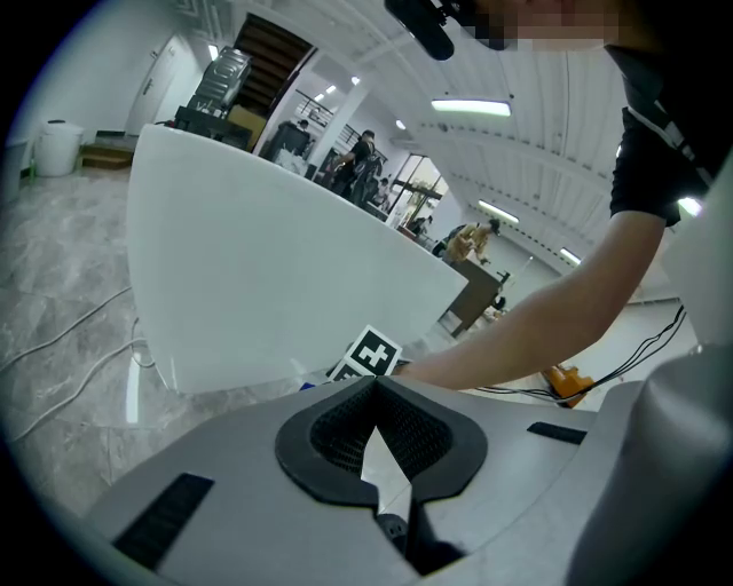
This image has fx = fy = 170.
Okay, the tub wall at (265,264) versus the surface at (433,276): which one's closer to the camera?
tub wall at (265,264)
